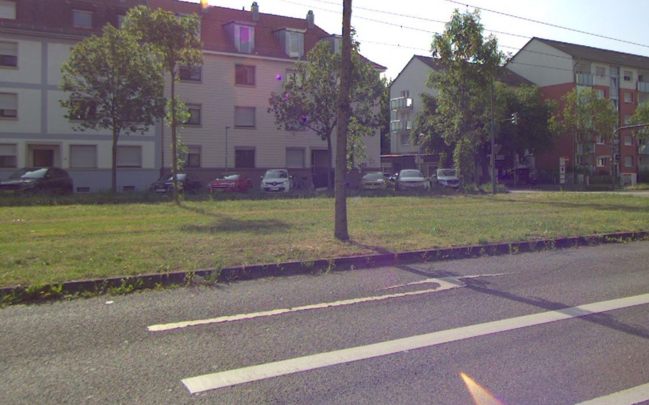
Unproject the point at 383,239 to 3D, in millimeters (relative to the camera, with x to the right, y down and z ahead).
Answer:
(971, 580, 9230)

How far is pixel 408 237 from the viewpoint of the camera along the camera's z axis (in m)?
9.42

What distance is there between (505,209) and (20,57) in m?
31.6

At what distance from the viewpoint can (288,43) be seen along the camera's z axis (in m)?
43.9

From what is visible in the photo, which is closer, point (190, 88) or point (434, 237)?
point (434, 237)

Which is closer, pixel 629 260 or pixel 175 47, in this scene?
pixel 629 260

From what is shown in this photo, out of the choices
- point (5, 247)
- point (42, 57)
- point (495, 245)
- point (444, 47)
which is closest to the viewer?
point (5, 247)

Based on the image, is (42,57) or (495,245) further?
(42,57)

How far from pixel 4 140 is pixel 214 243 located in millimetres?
31737

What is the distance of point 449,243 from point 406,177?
2717cm

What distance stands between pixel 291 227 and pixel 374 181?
79.2 feet

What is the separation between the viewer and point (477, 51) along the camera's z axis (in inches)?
983

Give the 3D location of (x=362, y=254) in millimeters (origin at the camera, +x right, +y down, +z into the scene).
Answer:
(547, 714, 8022)

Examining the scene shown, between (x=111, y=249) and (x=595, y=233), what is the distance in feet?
28.3

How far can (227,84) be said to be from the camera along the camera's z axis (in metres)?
41.2

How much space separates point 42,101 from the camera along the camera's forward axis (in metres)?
35.3

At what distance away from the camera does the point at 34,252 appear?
25.9ft

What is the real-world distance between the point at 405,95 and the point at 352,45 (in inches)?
2329

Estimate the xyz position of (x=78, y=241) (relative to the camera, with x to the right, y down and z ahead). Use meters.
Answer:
(-4.03, 0.60, 9.31)

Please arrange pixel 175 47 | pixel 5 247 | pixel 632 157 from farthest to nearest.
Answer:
pixel 632 157
pixel 175 47
pixel 5 247

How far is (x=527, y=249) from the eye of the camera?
9.24 meters

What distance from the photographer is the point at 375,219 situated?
1291 centimetres

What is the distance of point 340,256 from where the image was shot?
7.91 metres
